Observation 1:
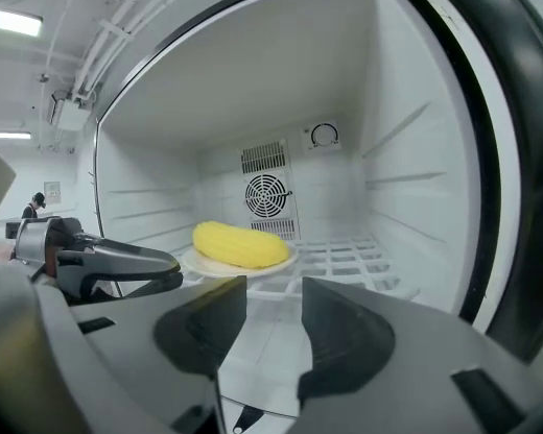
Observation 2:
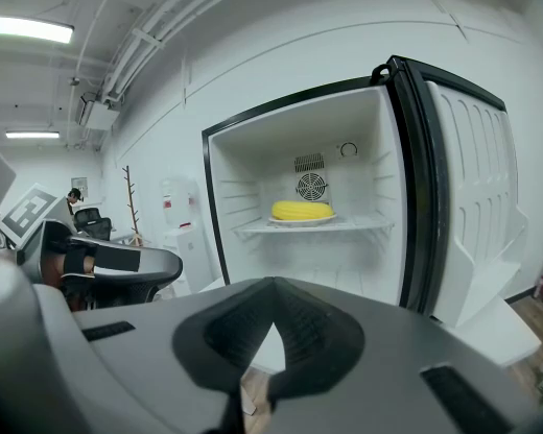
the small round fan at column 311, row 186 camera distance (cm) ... 43.2
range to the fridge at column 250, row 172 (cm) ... 45.7
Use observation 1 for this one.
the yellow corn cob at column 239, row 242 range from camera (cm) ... 17.0
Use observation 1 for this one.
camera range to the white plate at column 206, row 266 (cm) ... 17.0
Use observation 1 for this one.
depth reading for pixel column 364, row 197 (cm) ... 22.1
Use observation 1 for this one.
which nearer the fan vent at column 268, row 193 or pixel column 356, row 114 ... pixel column 356, row 114
